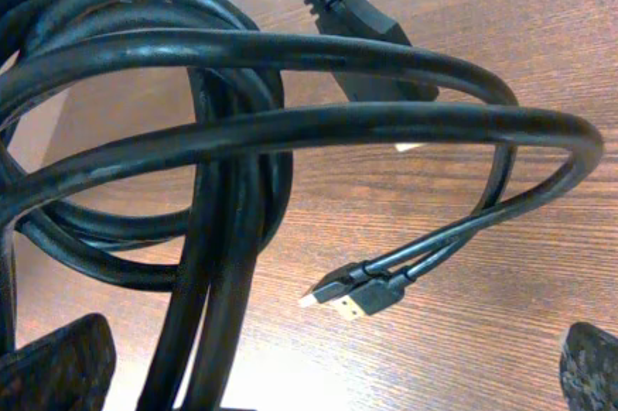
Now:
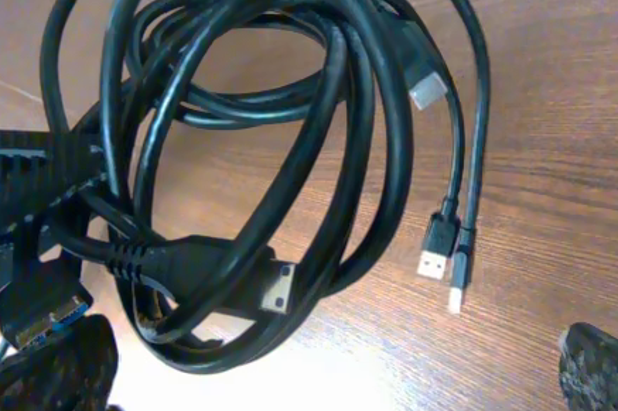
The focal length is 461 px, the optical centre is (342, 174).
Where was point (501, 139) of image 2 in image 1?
hidden
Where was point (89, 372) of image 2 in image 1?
on the gripper
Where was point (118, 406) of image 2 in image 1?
out of view
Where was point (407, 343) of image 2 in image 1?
[314, 337]
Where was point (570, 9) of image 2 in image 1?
[421, 5]
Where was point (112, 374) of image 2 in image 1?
on the gripper
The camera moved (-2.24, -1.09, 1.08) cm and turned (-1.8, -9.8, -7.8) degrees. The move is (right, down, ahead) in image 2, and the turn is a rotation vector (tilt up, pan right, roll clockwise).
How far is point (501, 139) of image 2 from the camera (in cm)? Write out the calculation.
Same point in image 1: hidden, so can't triangulate
Depth ~ 31.0 cm
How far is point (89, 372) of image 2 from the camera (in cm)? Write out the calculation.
Same point in image 1: it moves with the camera, so can't triangulate
Depth ~ 8.5 cm
